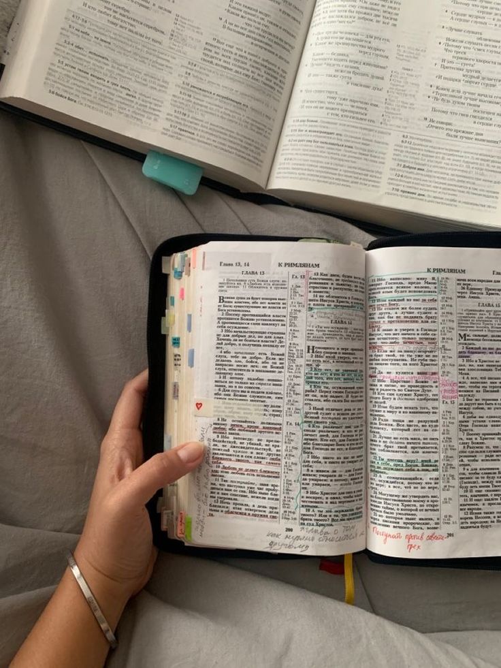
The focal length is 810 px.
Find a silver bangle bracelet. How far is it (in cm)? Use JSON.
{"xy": [91, 601], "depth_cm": 47.9}
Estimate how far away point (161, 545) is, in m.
0.525
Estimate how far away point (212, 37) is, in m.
0.553
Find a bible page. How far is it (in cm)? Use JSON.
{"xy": [278, 397], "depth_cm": 50.2}
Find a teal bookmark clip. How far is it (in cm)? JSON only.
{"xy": [173, 172], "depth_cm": 56.1}
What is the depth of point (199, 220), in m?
0.572
